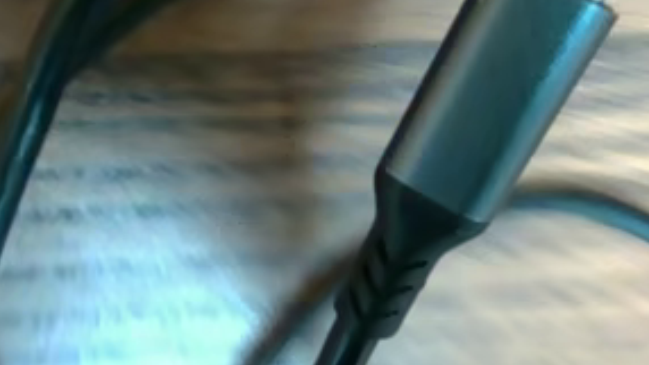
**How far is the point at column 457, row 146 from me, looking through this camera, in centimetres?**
I'd estimate 7.4 centimetres.

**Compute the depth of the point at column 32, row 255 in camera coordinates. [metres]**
The camera is 0.102 metres from the point at column 32, row 255.

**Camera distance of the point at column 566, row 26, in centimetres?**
Estimated at 7.0 centimetres.

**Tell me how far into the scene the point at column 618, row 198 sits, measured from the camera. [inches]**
4.4 inches from the camera.

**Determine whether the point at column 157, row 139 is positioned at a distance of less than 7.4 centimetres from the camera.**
no

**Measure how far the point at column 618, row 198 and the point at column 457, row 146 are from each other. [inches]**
Around 1.9 inches.

